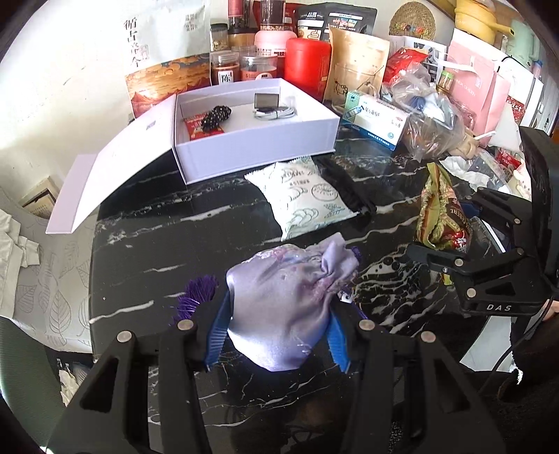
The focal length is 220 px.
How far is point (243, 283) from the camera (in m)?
0.096
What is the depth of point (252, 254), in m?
0.205
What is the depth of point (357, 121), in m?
0.353
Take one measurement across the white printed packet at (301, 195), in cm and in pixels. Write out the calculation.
Actual size ≈ 7.7 cm
Endpoints: (281, 162), (320, 227)
Apparent size = √((320 − 281)² + (227 − 162)²) = 76 px
